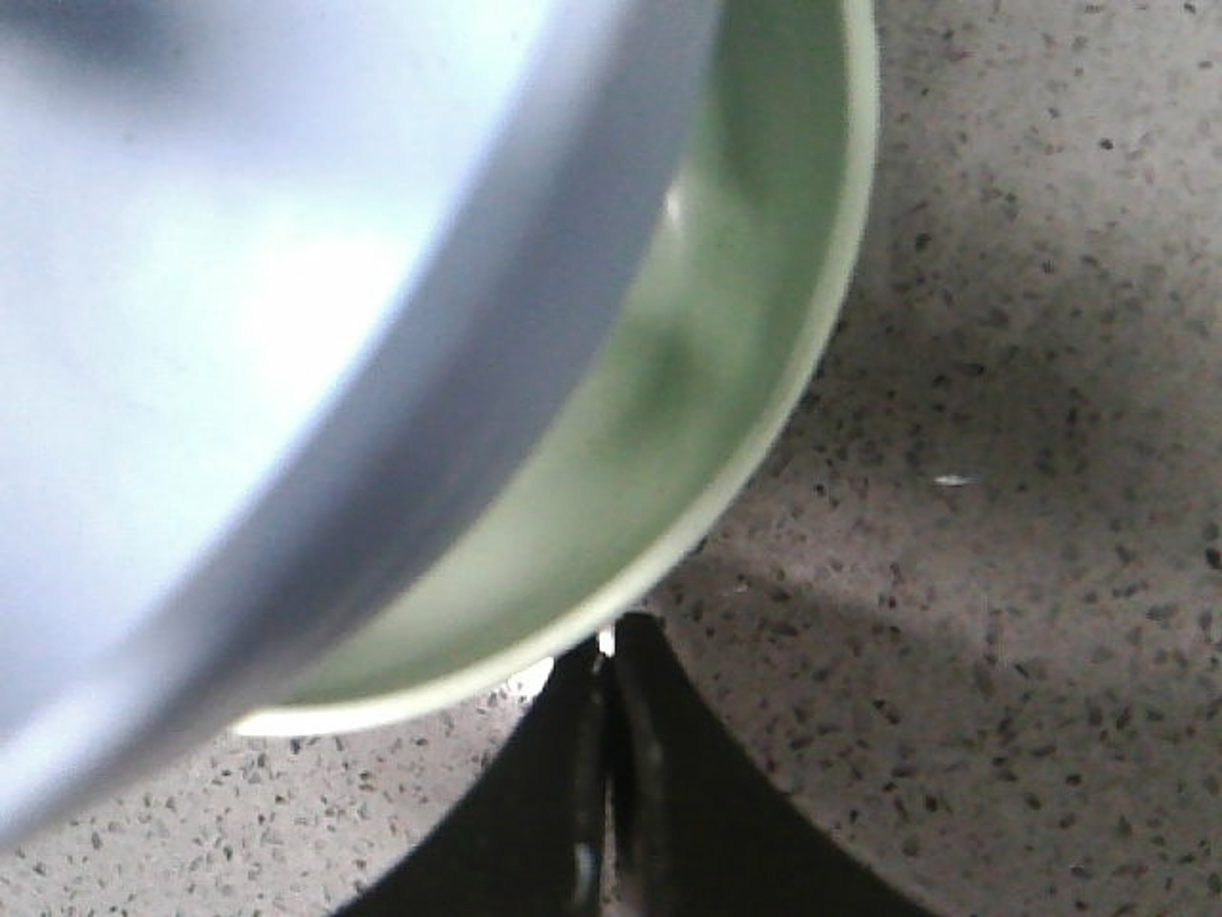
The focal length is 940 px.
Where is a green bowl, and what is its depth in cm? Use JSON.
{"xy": [684, 400], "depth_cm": 14.0}
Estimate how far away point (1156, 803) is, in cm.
13.0
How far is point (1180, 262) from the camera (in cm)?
13.8
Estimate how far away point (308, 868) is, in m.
0.157
